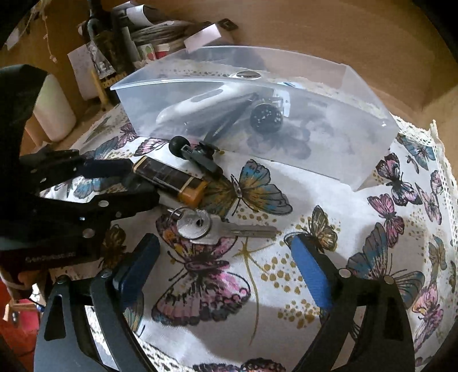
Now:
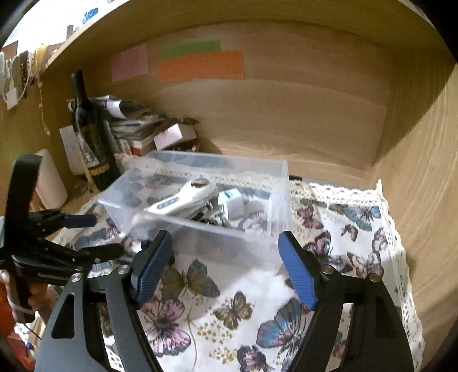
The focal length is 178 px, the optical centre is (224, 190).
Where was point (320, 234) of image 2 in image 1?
[388, 155]
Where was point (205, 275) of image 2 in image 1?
[267, 181]
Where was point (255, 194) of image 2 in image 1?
[311, 100]
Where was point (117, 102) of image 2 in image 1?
[140, 6]
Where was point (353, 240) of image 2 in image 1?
[417, 172]
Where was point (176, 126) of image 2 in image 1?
[212, 26]
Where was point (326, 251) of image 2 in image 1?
[397, 174]
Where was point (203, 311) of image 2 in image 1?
[269, 238]
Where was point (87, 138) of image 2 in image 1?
[101, 45]
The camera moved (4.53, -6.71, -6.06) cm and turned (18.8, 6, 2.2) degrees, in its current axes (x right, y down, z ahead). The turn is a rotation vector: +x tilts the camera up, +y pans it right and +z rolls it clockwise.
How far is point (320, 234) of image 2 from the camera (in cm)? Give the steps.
Match in image 1: (388, 155)
Lens distortion: too large to triangulate
Depth: about 24.3 cm
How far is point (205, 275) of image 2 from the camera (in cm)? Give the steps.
Match in image 1: (267, 181)
Lens distortion: too large to triangulate
Depth: about 20.3 cm
